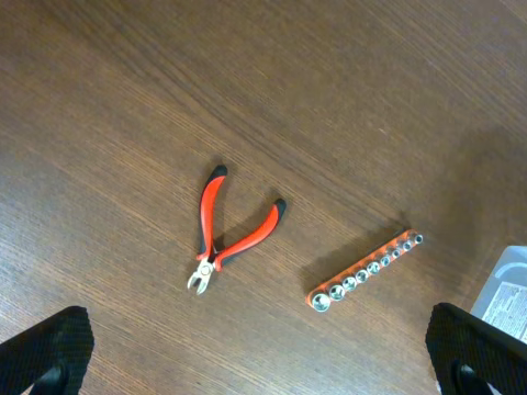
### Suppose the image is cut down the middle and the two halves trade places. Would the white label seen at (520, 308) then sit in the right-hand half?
no

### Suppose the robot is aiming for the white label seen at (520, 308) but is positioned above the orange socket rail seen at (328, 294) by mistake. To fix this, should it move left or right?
right

